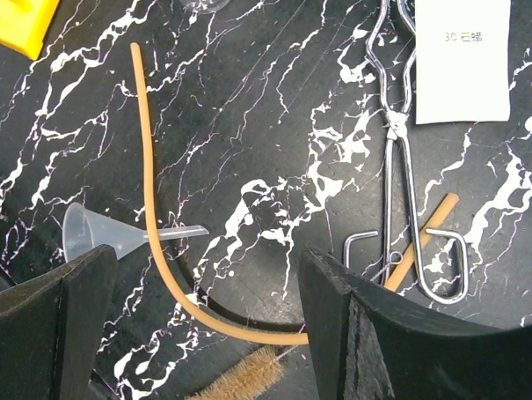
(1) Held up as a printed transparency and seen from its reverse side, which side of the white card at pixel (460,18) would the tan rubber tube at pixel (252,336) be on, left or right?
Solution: right
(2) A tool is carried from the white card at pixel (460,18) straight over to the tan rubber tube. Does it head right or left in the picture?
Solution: left
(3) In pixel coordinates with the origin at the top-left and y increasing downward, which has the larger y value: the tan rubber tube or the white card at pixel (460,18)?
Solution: the tan rubber tube
